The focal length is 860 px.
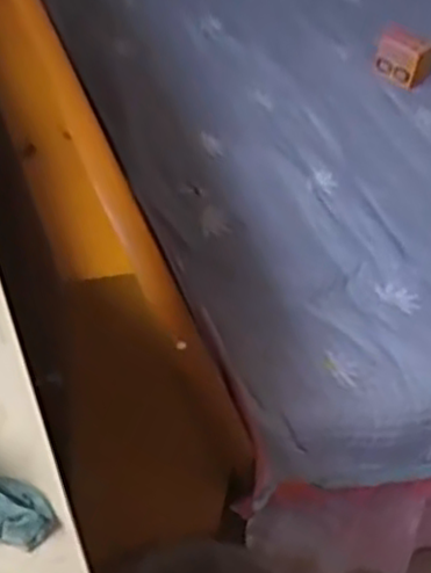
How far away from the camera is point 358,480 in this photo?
1309 millimetres

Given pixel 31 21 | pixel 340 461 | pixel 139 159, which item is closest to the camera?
pixel 31 21

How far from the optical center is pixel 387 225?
63.33 inches

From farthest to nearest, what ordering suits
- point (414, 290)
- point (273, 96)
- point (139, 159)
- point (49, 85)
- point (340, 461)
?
1. point (273, 96)
2. point (139, 159)
3. point (414, 290)
4. point (340, 461)
5. point (49, 85)

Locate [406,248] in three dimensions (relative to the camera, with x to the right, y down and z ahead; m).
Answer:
(0.329, -0.061, 1.556)

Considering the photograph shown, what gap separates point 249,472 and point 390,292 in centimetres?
45.6

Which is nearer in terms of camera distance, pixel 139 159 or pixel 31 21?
pixel 31 21

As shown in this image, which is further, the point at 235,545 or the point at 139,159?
the point at 139,159

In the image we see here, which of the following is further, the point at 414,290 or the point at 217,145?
the point at 217,145

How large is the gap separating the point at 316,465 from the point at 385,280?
14.35 inches

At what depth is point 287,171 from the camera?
5.606 feet

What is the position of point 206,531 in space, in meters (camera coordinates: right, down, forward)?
(-0.012, 0.380, 1.303)

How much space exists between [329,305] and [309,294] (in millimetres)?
39

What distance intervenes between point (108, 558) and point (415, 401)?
0.522m

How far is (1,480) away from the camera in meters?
0.511

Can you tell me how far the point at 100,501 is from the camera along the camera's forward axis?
4.046ft

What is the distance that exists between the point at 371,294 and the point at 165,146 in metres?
0.516

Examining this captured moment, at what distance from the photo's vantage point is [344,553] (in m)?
1.405

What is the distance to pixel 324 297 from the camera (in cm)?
143.0

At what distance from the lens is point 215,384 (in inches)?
39.24

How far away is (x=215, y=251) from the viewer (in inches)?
57.13

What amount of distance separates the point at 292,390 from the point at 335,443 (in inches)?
4.09

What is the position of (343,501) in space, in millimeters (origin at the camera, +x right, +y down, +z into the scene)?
(199, 334, 1326)
